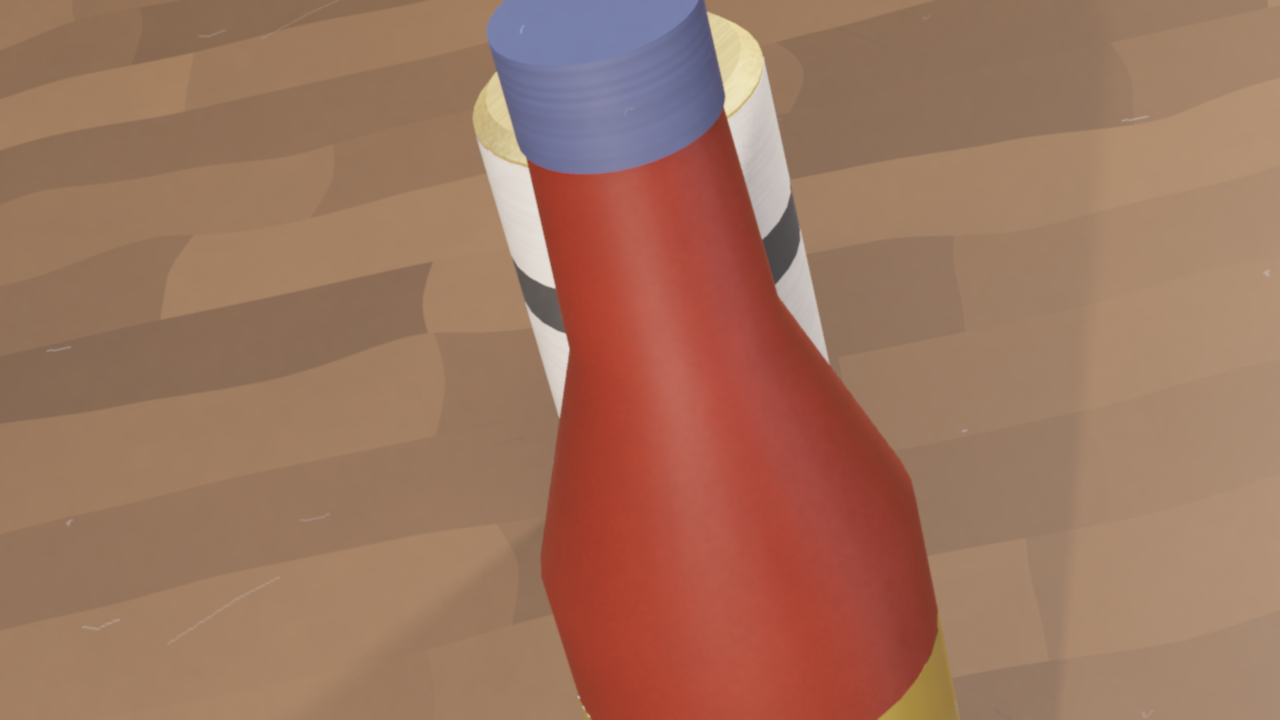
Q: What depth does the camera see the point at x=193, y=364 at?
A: 73.1 centimeters
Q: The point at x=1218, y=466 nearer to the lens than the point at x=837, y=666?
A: Nope
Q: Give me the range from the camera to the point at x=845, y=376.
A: 65.8 centimeters
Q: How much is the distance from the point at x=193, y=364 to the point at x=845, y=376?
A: 19.6 centimeters
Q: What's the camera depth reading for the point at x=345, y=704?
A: 59.6 centimeters
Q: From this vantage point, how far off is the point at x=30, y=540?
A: 67.7 centimeters
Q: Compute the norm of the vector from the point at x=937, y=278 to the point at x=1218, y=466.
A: 11.4 centimeters
